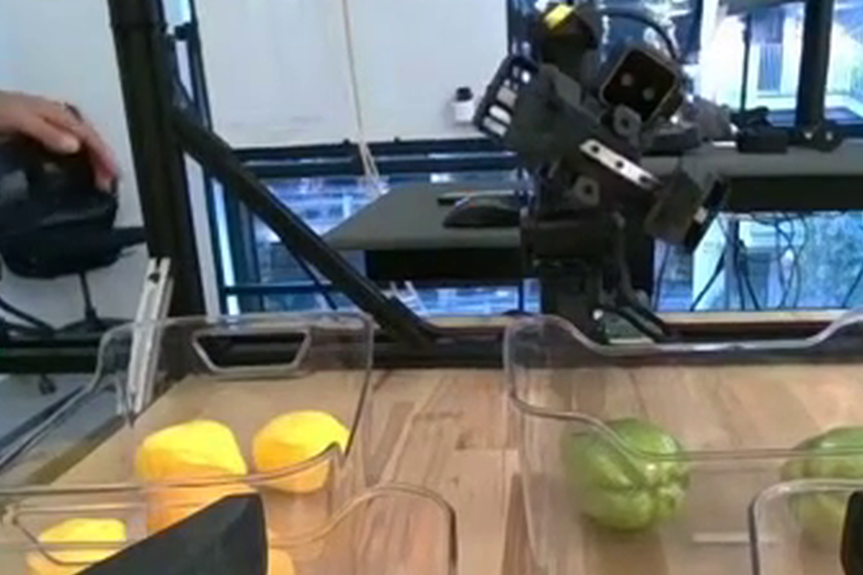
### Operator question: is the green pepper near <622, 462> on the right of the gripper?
Yes.

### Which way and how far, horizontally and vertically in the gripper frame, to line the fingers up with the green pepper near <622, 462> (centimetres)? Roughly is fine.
The gripper should go 6 cm to the right and 14 cm down.

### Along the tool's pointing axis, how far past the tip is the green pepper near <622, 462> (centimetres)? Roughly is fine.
31 cm or so.

